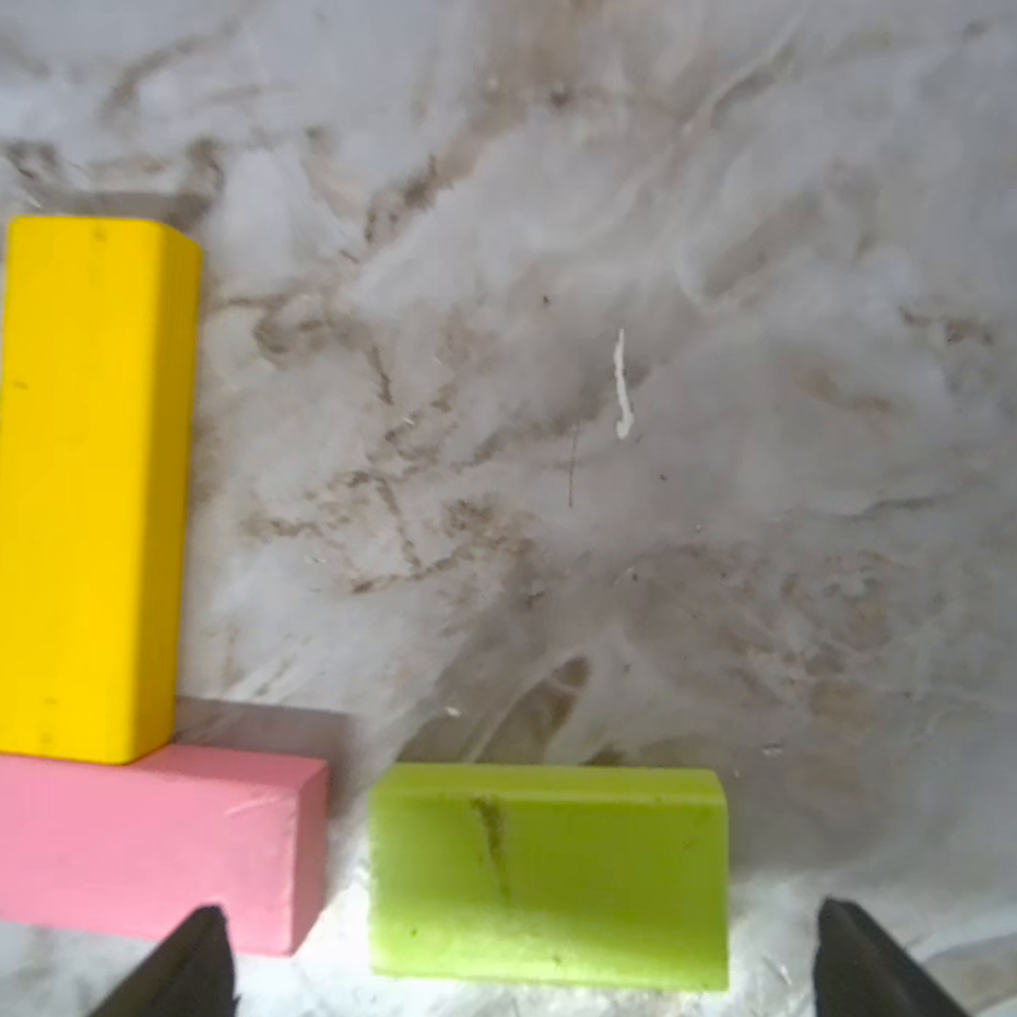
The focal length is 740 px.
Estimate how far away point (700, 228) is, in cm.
13.3
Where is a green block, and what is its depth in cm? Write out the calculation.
Location: (545, 871)
Edge pixels: (369, 873), (727, 881)
Apparent size = √((727 − 369)² + (881 − 873)²) = 358 px
Real size ≈ 5.9 cm
Distance from the camera = focal length × real size ÷ apparent size = 740 × 5.9 ÷ 358 = 12.2 cm
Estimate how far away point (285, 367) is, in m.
0.142
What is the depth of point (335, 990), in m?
0.141
